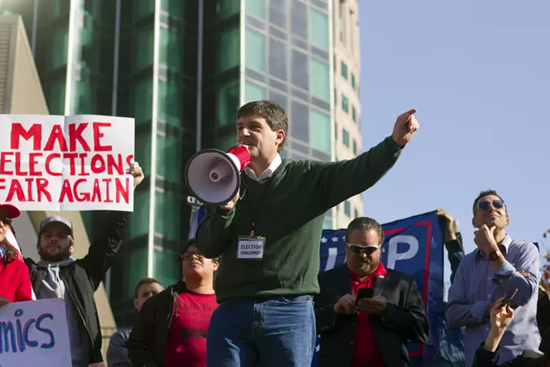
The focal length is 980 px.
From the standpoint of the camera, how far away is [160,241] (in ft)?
95.3

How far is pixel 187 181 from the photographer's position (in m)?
4.64

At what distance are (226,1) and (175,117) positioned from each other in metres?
4.11

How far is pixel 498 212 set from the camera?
22.9ft

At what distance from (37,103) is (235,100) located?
14.4m

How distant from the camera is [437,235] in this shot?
8.10 meters

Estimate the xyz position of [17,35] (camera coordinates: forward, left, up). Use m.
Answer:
(14.23, 3.71, 2.13)

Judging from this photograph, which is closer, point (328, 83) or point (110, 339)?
point (110, 339)

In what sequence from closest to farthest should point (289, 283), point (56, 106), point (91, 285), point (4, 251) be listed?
point (289, 283), point (4, 251), point (91, 285), point (56, 106)

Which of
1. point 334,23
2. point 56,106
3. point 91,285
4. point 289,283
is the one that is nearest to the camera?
point 289,283

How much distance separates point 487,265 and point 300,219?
8.20 feet

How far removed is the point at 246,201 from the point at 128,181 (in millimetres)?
3301

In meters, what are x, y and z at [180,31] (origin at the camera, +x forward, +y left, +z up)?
(31.87, 3.04, 4.89)

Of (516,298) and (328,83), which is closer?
(516,298)

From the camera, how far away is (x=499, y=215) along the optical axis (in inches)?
275

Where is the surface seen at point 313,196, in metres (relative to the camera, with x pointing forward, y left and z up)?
(4.83, -0.19, -0.06)

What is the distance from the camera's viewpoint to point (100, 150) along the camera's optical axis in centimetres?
819

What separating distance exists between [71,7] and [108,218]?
82.2ft

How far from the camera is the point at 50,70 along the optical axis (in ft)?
102

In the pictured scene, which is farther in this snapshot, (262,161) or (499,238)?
(499,238)

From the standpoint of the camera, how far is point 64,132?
8.30 m

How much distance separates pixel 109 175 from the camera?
26.4 ft

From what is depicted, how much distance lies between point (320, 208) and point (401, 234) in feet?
11.7
